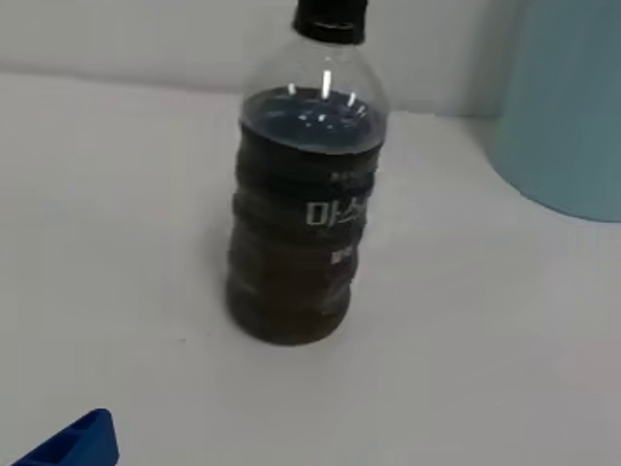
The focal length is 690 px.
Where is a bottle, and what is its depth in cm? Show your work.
Pixel: (305, 195)
Edge pixels: (239, 147), (376, 172)
Size in the image = √((376 − 239)² + (172 − 147)²) = 139 px
Physical size ≈ 6.4 cm
Distance from the camera = focal length × physical size / size in the image = 690 × 6.4 / 139 = 31.8 cm
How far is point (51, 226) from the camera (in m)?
0.413
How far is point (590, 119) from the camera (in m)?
0.495
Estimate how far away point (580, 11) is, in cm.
47.1
